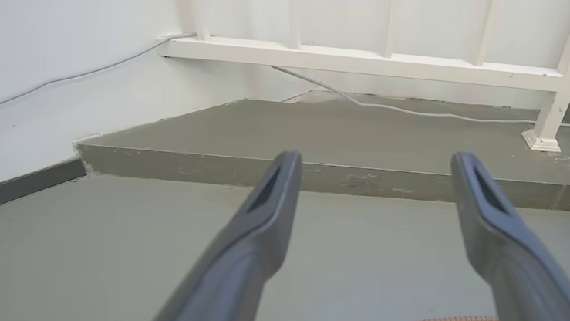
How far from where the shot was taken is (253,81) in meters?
0.989

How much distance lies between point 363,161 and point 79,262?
53.7 cm

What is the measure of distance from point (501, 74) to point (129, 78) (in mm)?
770

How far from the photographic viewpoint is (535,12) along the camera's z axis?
84.0 cm

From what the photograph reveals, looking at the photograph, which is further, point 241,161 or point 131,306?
point 241,161

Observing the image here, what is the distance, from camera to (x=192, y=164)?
0.834m

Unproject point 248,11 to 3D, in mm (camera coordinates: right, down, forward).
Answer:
(-82, -347, 887)

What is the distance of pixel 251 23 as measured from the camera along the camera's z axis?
2.978ft

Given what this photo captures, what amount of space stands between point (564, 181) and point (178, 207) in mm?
797

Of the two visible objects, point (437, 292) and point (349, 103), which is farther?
point (349, 103)

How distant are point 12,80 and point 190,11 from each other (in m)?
0.327

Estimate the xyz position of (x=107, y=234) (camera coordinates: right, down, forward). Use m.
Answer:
(-0.316, 0.134, 0.760)

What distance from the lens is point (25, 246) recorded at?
74.7cm

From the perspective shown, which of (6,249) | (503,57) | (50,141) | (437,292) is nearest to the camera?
(437,292)

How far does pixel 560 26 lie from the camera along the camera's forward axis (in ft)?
2.769

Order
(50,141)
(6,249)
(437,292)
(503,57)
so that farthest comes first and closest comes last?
1. (503,57)
2. (50,141)
3. (6,249)
4. (437,292)

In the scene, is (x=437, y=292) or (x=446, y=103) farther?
(x=446, y=103)

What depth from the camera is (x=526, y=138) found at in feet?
2.662

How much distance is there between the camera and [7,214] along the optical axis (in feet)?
2.664

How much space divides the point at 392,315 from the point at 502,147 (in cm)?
48.0

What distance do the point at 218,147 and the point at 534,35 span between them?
0.849 meters

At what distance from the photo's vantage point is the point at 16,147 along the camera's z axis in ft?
2.620

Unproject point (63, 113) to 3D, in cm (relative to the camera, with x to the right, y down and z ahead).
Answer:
(-42.0, -9.2, 80.8)
